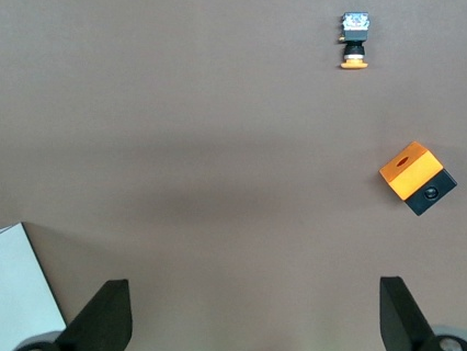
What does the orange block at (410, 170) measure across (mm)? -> 71
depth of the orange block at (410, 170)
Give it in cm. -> 58
